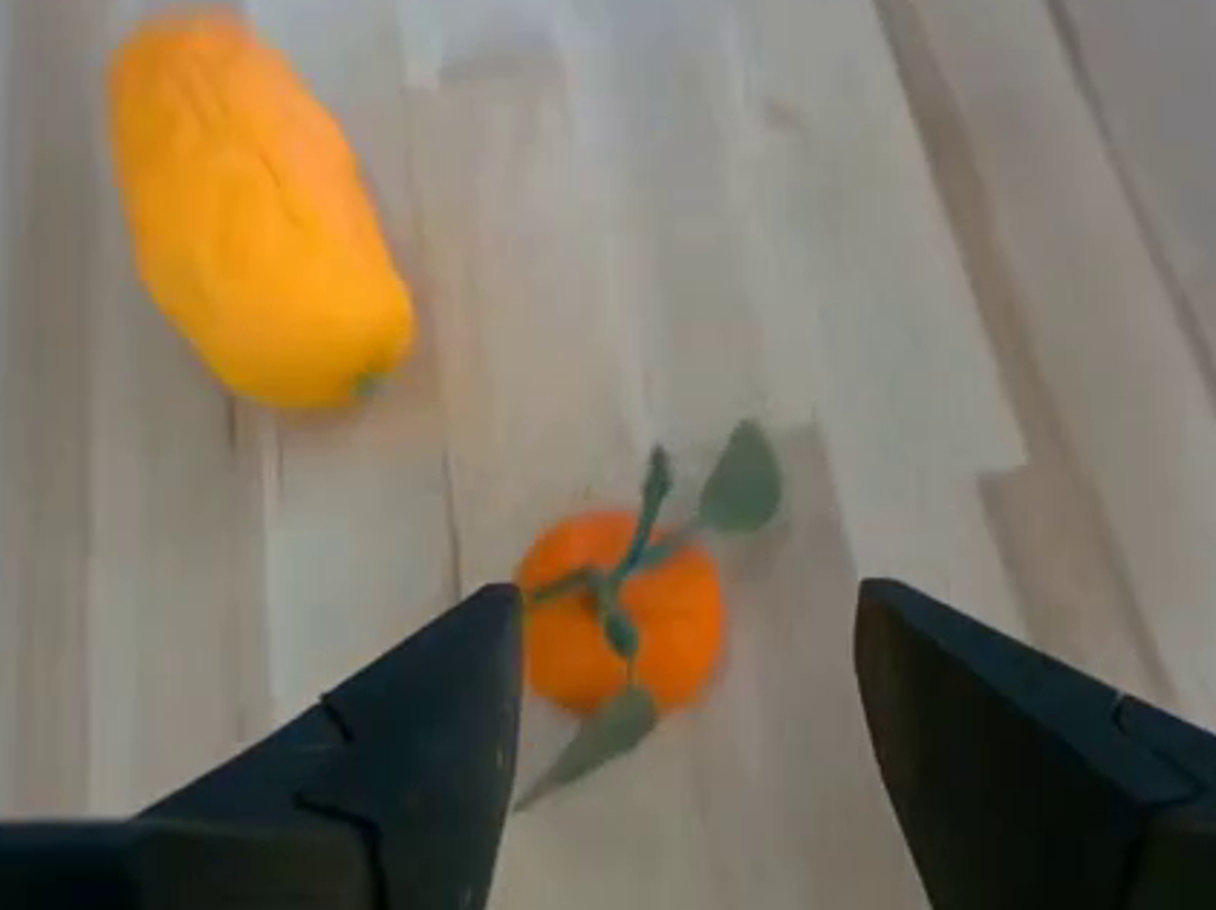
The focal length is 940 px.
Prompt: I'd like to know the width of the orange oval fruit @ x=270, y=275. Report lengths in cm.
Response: Maybe 5.3 cm.

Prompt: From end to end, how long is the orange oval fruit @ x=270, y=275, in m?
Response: My estimate is 0.097 m.

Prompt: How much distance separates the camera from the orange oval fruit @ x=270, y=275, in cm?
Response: Its depth is about 20.1 cm.

